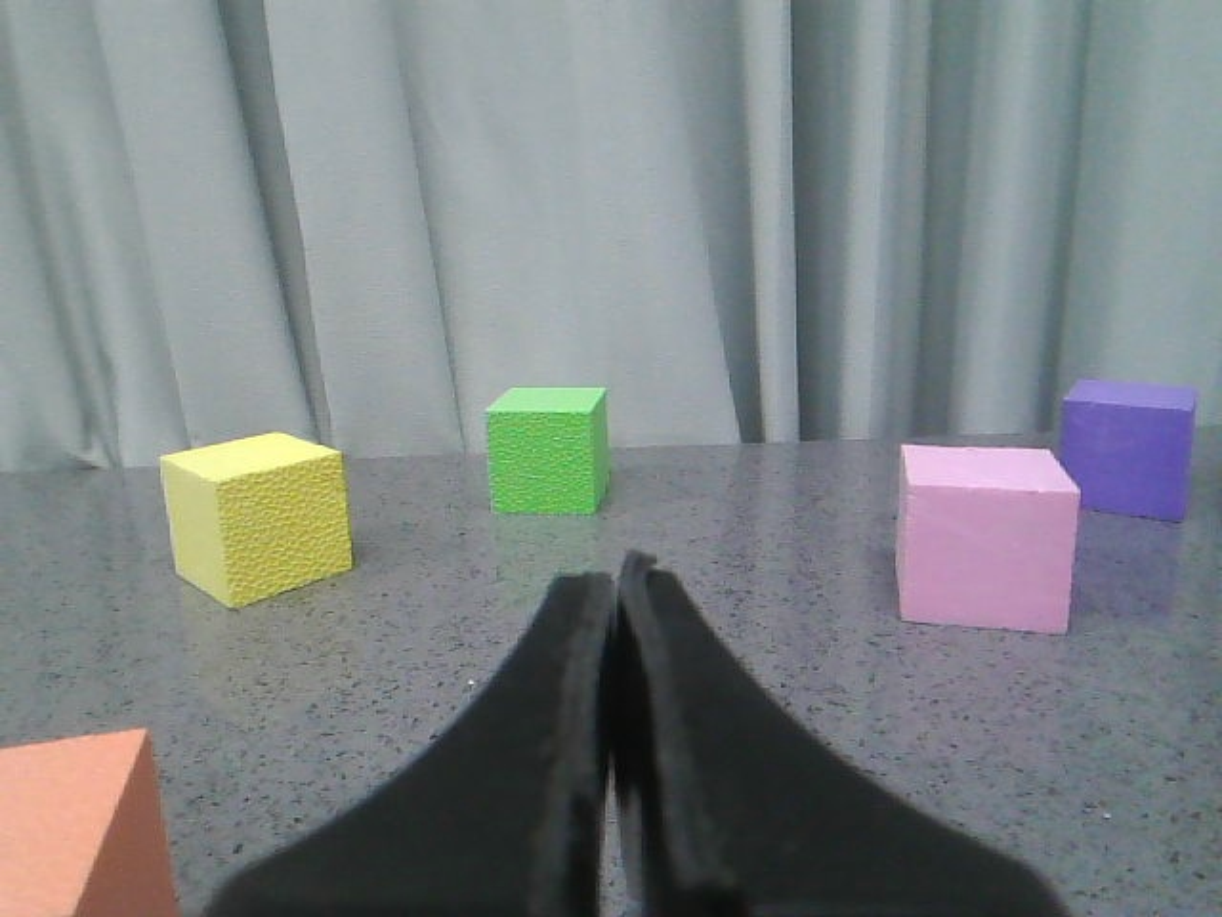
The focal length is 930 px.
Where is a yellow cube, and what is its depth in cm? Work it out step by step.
Location: (254, 516)
Opposite edges: (168, 536), (349, 503)
Apparent span = sqrt((349 - 168)^2 + (536 - 503)^2) = 184 px
True span: about 8.7 cm
Distance = focal length * true span / apparent span = 930 * 8.7 / 184 = 44.0 cm
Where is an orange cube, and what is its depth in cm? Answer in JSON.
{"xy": [79, 830], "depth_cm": 18.0}
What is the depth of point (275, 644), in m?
0.384
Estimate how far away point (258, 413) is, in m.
0.644
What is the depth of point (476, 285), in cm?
64.8
